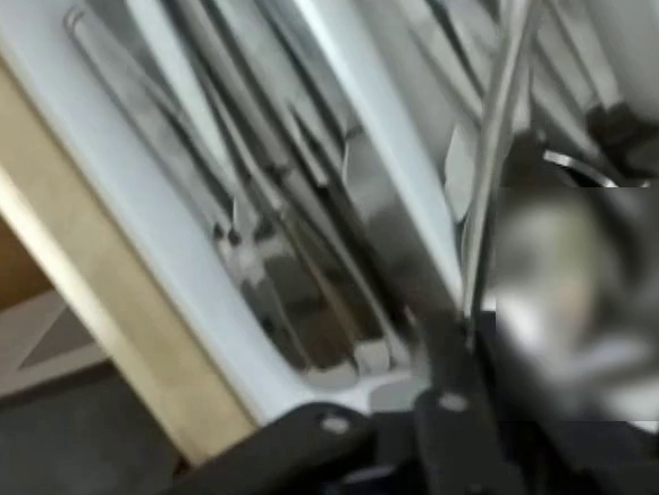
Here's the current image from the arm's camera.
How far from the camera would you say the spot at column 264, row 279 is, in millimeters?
413
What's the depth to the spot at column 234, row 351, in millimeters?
410
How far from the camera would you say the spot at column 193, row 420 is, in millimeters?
380
